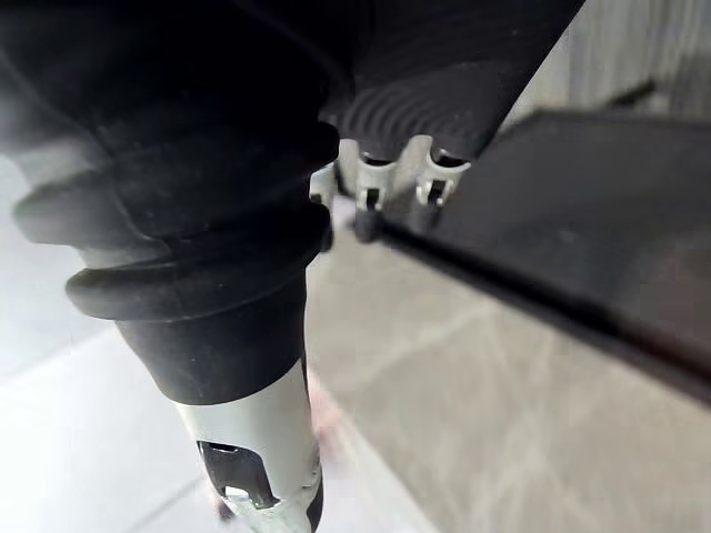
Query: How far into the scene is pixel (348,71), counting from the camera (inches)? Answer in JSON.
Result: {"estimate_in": 2.7}
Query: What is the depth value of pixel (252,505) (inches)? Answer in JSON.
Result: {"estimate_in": 3.0}
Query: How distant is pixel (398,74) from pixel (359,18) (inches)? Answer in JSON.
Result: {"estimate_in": 1.2}
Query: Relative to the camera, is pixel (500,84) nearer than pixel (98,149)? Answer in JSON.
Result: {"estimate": false}
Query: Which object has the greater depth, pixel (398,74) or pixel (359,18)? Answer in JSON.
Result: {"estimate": "pixel (398,74)"}
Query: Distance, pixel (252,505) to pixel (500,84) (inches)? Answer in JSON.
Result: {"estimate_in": 5.0}
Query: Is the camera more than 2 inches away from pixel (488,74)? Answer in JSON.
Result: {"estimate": true}
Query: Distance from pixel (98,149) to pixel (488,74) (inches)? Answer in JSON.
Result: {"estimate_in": 3.9}
